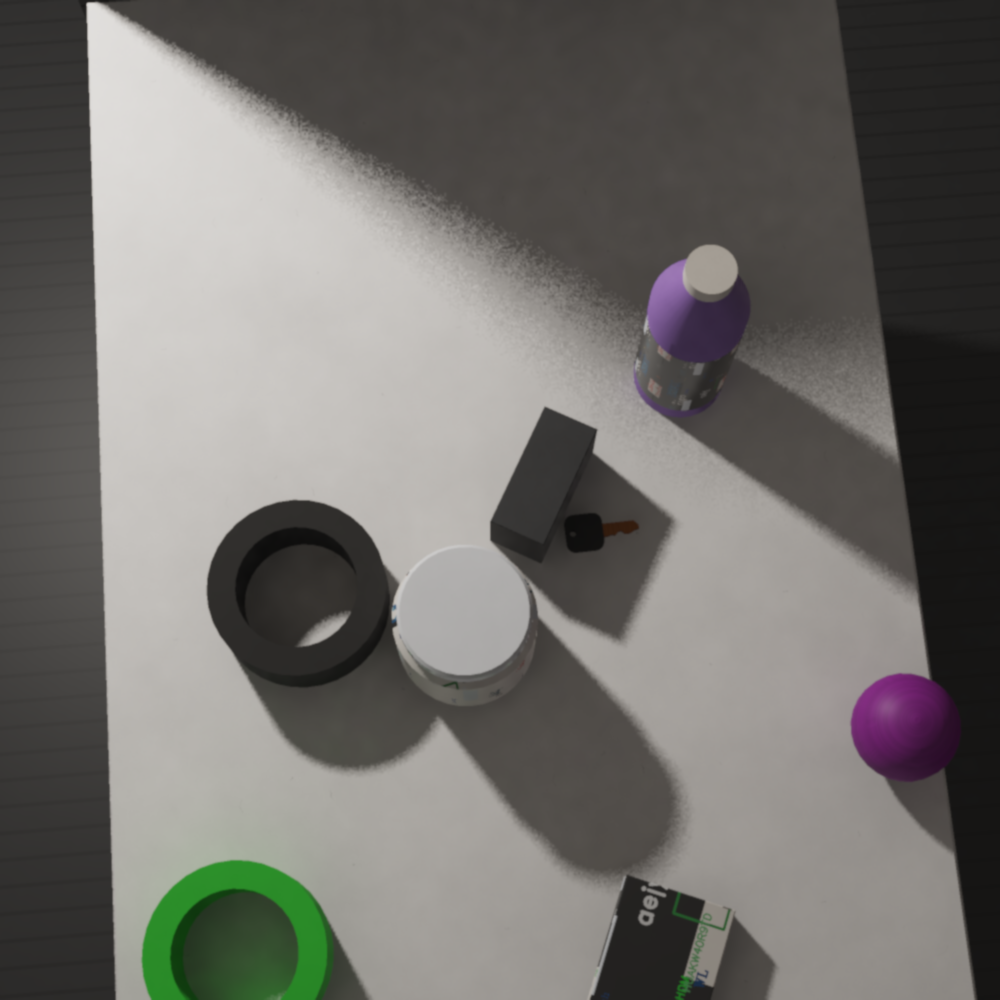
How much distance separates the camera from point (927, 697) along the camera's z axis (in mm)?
1124

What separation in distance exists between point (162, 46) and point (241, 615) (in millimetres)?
423

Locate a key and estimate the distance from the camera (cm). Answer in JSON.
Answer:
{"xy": [592, 531], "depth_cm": 121.0}

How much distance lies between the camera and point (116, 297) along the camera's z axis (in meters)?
1.25

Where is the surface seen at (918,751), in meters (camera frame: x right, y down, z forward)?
(0.252, 0.151, 1.117)

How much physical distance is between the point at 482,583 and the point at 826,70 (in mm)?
464

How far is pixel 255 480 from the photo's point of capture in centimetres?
122.1

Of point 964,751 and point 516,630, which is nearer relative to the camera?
point 516,630

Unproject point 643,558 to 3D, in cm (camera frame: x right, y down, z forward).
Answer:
(9.3, 3.8, 120.9)

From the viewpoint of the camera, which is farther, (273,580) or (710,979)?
(273,580)

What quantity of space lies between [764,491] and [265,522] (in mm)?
326

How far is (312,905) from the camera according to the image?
110.5 centimetres

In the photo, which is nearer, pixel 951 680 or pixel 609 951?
pixel 609 951

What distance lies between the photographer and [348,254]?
4.137ft

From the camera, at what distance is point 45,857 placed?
75.69 inches

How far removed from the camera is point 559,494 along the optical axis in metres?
1.16

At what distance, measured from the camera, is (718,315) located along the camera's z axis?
3.556 feet

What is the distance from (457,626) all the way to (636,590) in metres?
0.15
